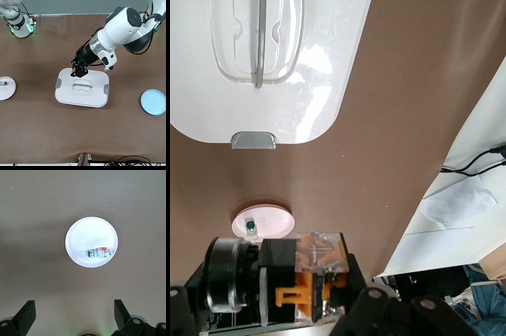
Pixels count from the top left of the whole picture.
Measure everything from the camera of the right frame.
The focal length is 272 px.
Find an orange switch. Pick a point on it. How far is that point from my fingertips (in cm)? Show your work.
Where the fingertips would meet: at (281, 273), depth ≈ 16.4 cm
Orange switch: at (294, 295), depth ≈ 11.6 cm
Forward = object depth − fingertip depth = 11.6 − 16.4 = -4.8 cm
Right of the fingertips ≈ 0.9 cm
Down from the fingertips ≈ -0.9 cm
Straight-line distance = √(forward² + right² + down²) = √((-4.8)² + 0.9² + (-0.9)²) = 5.0 cm
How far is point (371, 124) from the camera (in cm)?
60.3
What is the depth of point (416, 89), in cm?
55.1
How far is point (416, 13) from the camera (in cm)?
44.5
